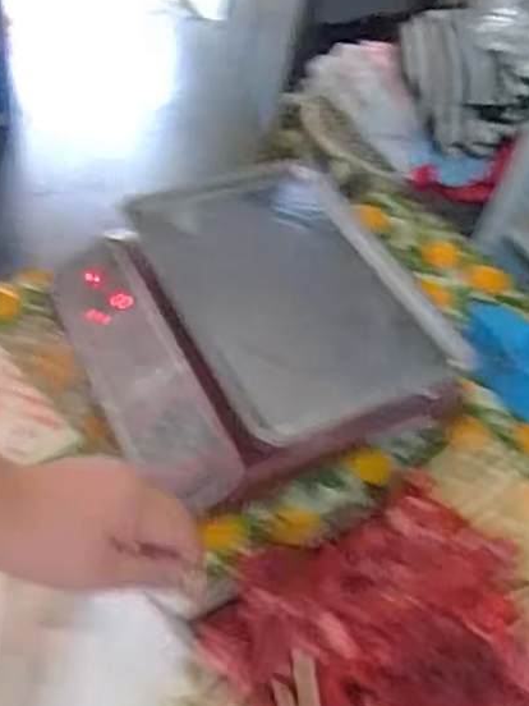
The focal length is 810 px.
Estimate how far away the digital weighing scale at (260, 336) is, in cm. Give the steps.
Endpoints: (96, 401), (402, 267)
Real size ≈ 34.0 cm
Size in the image = sqrt((402 - 96)^2 + (401 - 267)^2) = 334 px
Distance from the camera = focal length * real size / size in the image = 810 * 34.0 / 334 = 82.5 cm
